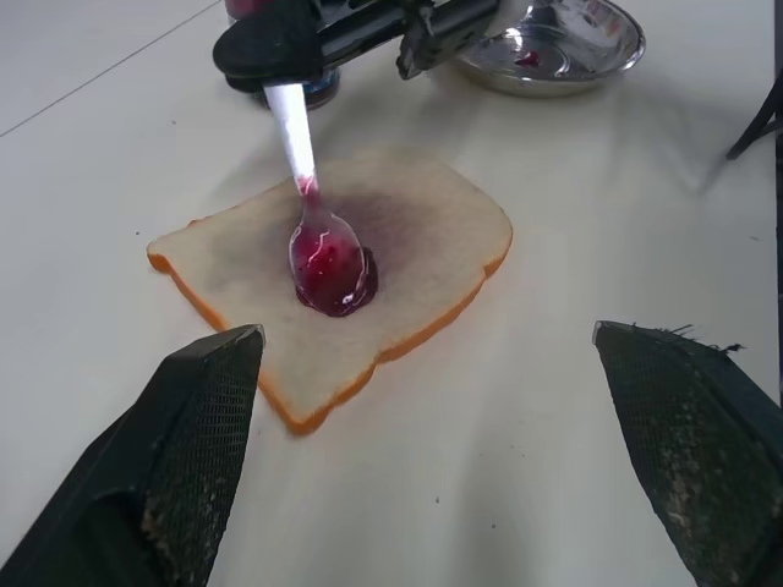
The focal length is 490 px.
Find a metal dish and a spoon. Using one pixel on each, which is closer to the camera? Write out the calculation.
Metal dish: pixel (567, 45), depth ≈ 32.2 cm
Spoon: pixel (327, 262), depth ≈ 17.7 cm
Comparison: 17.7 < 32.2
Closer: spoon
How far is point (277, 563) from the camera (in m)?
0.137
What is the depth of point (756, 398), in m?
0.066
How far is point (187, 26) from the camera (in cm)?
33.5
